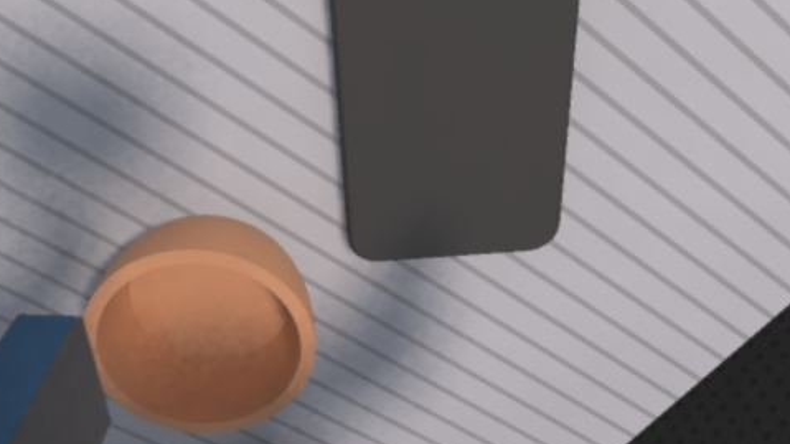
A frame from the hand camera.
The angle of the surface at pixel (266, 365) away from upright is 12°.
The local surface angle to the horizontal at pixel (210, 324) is 0°.
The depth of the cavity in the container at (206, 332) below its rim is 3 cm.
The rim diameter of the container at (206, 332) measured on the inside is 7 cm.
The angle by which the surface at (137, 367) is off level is 83°.
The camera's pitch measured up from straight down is 29°.
